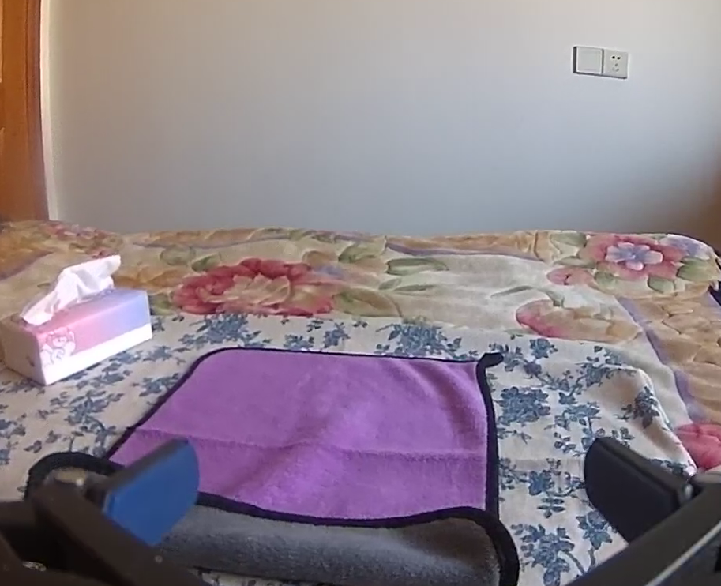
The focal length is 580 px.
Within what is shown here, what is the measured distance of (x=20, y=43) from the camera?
1.547 metres

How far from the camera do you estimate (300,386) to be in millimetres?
479

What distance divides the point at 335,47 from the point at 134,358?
4.135 ft

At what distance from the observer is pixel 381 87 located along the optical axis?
1556 millimetres

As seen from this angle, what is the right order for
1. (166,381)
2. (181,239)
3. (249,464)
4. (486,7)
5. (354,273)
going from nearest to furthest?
(249,464) → (166,381) → (354,273) → (181,239) → (486,7)

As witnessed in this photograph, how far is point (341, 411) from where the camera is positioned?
0.425 m

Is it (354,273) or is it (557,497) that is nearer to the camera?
(557,497)

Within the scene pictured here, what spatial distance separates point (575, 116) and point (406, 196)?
528 millimetres

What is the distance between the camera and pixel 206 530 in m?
0.278

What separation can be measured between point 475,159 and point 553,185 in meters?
0.230

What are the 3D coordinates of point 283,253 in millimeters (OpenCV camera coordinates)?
(-121, -62, 918)

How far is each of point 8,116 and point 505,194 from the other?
1554 millimetres

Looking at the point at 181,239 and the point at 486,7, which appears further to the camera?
the point at 486,7

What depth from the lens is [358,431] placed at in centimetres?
40.1

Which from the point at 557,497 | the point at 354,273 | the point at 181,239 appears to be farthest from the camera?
the point at 181,239

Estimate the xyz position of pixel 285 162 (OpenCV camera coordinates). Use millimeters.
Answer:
(-220, -380, 1671)

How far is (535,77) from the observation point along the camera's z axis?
1469 mm

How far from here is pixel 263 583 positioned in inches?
10.45

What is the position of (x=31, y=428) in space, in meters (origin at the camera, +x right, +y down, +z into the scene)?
(-0.259, 0.104, 0.398)

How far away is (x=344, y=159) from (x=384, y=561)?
57.79 inches

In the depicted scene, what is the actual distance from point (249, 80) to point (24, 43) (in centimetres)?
81.1

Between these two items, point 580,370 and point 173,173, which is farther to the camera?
point 173,173

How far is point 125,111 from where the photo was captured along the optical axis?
5.592 ft
